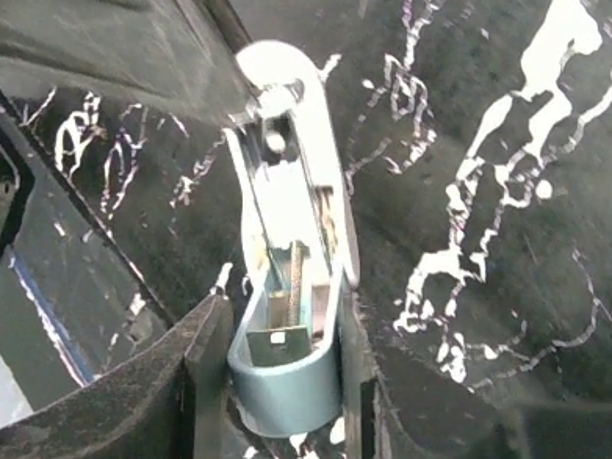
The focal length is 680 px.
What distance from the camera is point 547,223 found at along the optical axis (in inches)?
7.58

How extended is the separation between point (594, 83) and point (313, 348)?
11.0cm

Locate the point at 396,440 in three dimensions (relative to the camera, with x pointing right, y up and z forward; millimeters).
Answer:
(9, -22, 70)

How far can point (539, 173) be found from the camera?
0.637 feet

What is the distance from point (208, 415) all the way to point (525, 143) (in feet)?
0.402

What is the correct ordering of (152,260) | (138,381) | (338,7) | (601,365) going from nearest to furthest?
(138,381) < (601,365) < (338,7) < (152,260)

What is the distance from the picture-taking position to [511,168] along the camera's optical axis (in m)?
0.199

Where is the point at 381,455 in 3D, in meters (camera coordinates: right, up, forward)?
(0.009, -0.028, 0.084)

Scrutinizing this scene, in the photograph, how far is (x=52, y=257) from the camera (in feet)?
1.235

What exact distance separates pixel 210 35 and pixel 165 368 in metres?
0.093

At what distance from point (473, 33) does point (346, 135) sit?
0.056m

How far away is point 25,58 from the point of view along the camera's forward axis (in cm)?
16.5

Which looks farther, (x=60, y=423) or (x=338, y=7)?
(x=338, y=7)

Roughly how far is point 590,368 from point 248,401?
10.6 cm

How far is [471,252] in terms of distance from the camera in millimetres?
208

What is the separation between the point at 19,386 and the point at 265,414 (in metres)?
0.319

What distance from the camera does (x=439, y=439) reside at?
0.070 metres

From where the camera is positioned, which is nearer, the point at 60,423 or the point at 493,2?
the point at 60,423

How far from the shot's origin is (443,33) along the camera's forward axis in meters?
0.213

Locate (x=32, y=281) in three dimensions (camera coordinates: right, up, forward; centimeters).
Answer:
(-15.7, -3.0, 39.2)

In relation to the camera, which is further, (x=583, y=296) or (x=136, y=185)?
(x=136, y=185)

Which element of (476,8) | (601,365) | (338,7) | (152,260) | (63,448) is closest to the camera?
(63,448)

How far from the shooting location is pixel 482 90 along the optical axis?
0.671 feet
